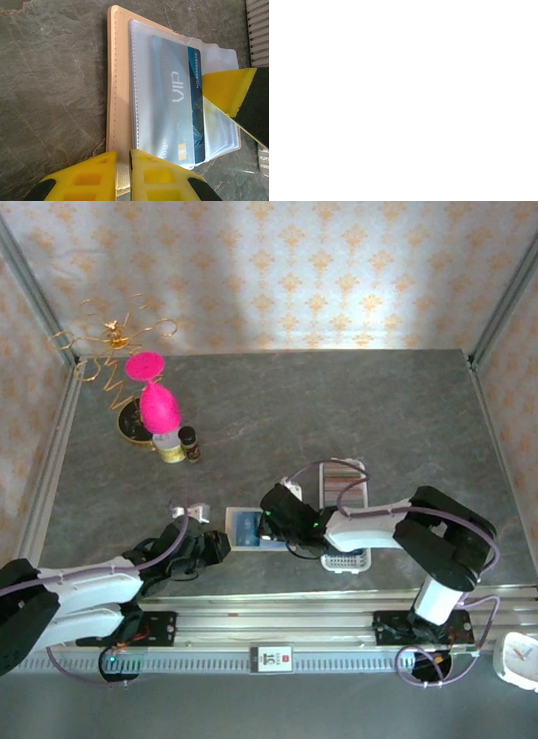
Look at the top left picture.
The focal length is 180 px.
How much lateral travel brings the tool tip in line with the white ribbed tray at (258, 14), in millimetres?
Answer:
172 millimetres right
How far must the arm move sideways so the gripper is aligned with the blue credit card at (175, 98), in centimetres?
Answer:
3.2 centimetres right
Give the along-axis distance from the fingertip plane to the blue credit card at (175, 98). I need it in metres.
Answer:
0.034 metres
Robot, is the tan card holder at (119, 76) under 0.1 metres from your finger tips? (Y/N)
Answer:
Y
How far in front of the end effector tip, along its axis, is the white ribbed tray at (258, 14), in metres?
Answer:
0.185 metres
